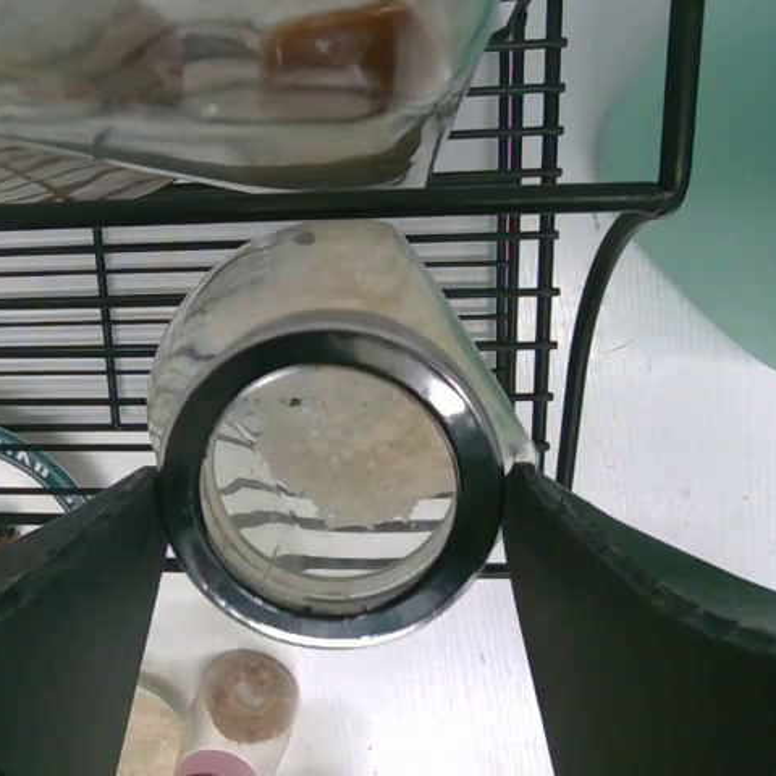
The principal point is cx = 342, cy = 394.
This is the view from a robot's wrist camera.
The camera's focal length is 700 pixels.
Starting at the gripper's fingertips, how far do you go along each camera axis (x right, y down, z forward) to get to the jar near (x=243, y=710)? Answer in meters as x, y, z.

-0.061, 0.182, 0.289

